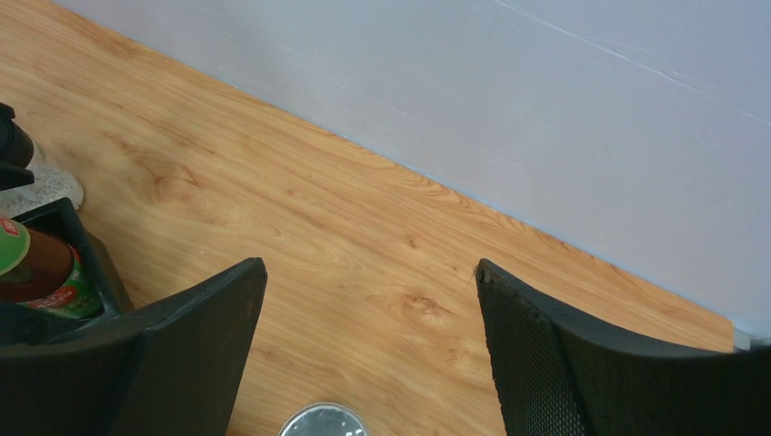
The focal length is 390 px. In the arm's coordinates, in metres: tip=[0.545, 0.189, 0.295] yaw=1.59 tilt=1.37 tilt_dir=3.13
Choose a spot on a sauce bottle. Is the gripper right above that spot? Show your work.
Sauce bottle: at (44, 281)
Where the gripper would land: (327, 364)
Offset right in the picture ≈ -0.209 m
Offset up in the picture ≈ 0.036 m
Picture right, in the arm's axes = (cos(yaw), sin(yaw)) = (cos(1.59), sin(1.59)) = (-0.019, 1.000)
Picture up, in the arm's axes = (-sin(yaw), cos(yaw)) = (-1.000, -0.019)
Move = offset right × picture right + offset up × picture up = -0.209 × (-0.019, 1.000) + 0.036 × (-1.000, -0.019) = (-0.032, -0.210) m
Target = tip + move = (0.545, 0.189) + (-0.032, -0.210) = (0.513, -0.021) m
Length of the move = √((-0.032)² + (-0.210)²) = 0.212 m
Lined up (within 0.02 m)? 0.212 ≥ 0.02, so no
